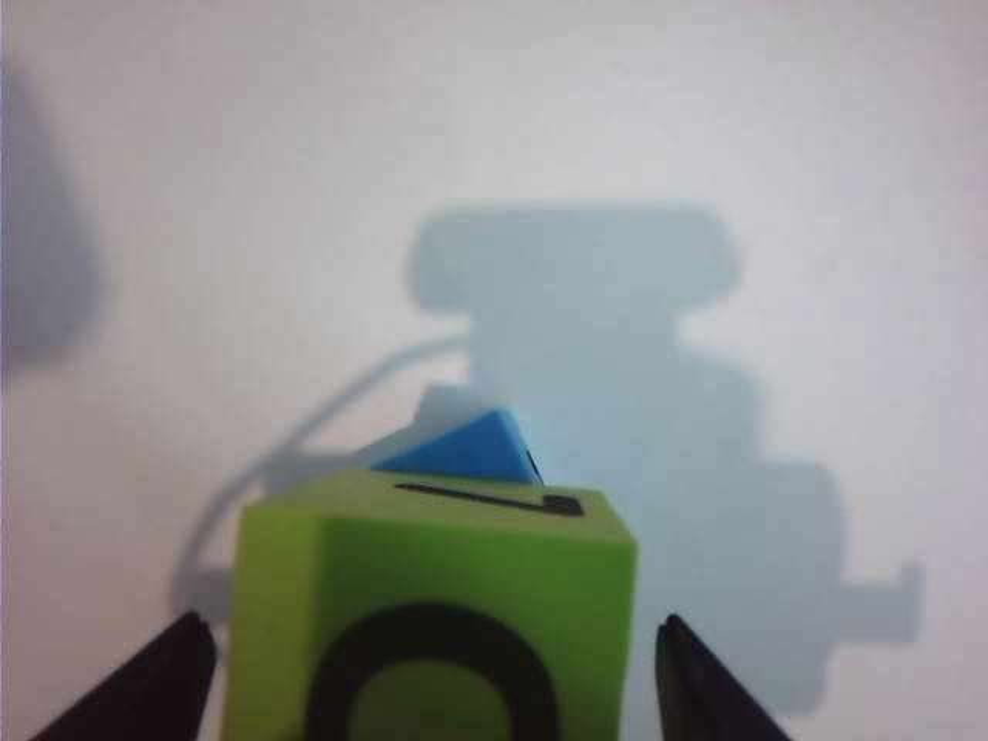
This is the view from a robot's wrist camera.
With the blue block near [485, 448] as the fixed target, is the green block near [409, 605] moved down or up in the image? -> up
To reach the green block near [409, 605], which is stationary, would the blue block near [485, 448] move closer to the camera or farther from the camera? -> closer
